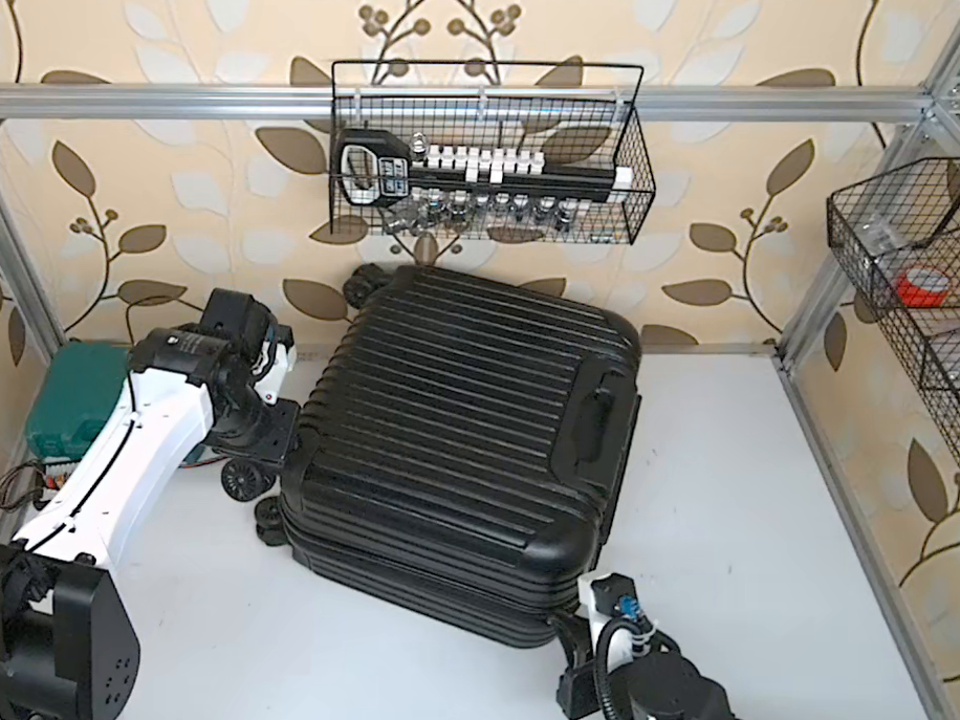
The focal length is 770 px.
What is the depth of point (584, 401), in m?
0.90
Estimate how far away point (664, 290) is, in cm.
118.7
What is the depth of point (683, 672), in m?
0.61
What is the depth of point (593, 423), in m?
0.90
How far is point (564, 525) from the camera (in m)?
0.79
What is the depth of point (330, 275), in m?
1.15
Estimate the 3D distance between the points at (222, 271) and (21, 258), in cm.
29.2
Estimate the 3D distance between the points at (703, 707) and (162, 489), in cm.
43.9
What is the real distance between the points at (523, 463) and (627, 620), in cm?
21.3
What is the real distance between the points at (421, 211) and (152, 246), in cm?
44.3
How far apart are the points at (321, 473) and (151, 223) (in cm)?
49.6
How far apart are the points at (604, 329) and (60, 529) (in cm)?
69.6
